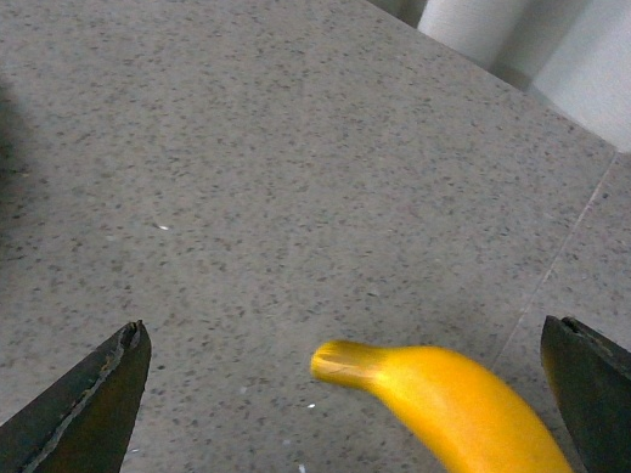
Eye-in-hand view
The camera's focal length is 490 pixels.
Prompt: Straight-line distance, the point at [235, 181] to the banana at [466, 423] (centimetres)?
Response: Straight line: 14.8 centimetres.

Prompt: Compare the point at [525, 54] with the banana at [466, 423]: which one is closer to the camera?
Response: Looks like the banana at [466, 423].

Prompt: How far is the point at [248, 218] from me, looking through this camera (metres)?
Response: The depth is 0.232 metres.

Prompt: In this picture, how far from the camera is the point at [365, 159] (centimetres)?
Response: That's 25.5 centimetres.

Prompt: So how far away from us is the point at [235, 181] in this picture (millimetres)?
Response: About 241 millimetres from the camera.

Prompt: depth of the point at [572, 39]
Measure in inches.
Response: 11.3 inches or so.

